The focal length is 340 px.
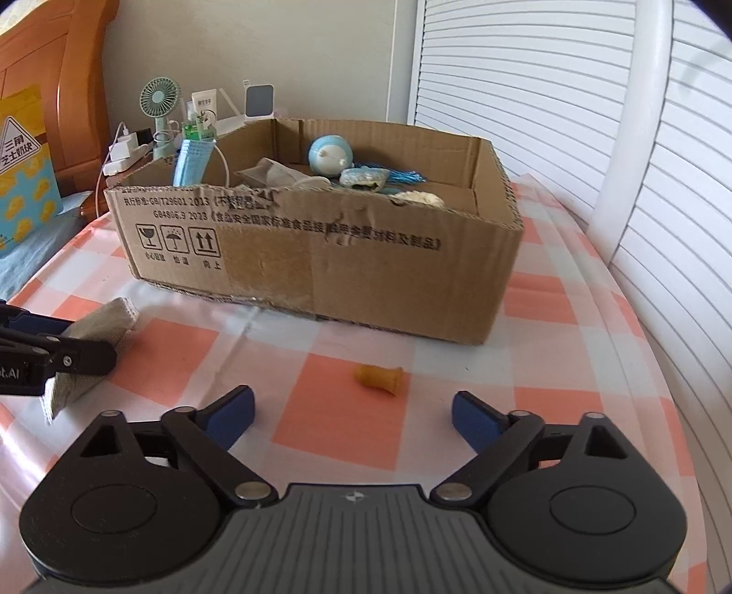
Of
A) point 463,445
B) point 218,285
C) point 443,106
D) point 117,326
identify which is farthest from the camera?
point 443,106

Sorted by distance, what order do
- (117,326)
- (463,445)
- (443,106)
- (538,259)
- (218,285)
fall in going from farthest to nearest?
(443,106) → (538,259) → (218,285) → (117,326) → (463,445)

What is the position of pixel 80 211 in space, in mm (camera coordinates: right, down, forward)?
(-572, -217, 514)

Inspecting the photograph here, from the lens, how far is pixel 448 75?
62.9cm

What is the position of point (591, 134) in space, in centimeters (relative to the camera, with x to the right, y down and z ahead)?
(30.5, -23.4, 31.5)

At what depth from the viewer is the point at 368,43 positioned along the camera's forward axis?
73.2 cm

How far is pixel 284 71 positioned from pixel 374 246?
2.949 ft

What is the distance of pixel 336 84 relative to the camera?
2.649 ft

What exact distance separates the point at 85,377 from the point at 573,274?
1.173 ft

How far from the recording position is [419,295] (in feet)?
0.55

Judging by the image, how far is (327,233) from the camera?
0.523ft

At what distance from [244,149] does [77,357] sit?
0.28 metres

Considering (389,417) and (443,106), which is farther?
(443,106)

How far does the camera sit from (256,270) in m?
0.19

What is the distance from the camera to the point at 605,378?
16.4cm

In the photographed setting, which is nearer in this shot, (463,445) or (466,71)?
(463,445)

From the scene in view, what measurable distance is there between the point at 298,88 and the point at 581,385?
97.3 cm

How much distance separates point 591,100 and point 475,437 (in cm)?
45.0

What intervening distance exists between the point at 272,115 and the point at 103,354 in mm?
670

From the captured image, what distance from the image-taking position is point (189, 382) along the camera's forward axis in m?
0.16

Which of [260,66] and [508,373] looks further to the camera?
[260,66]

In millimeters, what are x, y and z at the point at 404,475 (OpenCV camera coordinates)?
(21, 67, 132)

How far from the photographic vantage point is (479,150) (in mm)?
322
